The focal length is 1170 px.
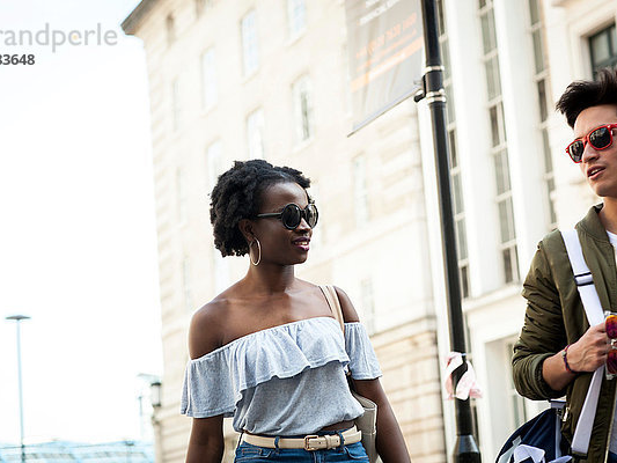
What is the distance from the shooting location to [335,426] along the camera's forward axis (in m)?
4.29

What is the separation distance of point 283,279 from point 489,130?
53.3ft

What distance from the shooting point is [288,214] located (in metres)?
4.43

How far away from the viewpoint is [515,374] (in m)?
3.52

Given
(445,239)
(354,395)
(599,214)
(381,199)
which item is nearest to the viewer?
(599,214)

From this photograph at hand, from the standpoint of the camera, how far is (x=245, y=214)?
179 inches

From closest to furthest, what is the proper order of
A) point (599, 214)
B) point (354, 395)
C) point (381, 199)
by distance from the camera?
point (599, 214) → point (354, 395) → point (381, 199)

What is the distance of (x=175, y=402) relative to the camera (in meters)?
35.0

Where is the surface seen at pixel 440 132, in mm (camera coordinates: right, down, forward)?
(1017, -763, 9034)

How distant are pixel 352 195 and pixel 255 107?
19.2 feet

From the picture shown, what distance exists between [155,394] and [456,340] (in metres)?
23.5

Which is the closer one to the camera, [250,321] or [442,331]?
[250,321]

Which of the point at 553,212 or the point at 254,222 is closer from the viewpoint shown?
the point at 254,222

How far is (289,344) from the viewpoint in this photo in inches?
171

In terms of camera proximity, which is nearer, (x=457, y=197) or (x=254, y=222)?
(x=254, y=222)

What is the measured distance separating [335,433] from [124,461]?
3927 cm

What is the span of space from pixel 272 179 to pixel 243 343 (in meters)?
0.65

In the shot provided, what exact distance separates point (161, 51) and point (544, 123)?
1980 centimetres

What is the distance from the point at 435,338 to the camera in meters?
21.9

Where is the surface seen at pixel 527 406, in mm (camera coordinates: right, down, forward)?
(3597, 2884, 19288)

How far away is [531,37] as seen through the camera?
1915 cm

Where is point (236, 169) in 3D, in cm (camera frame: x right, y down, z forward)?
(-29, -25, 467)

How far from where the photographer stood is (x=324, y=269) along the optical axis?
2615 cm
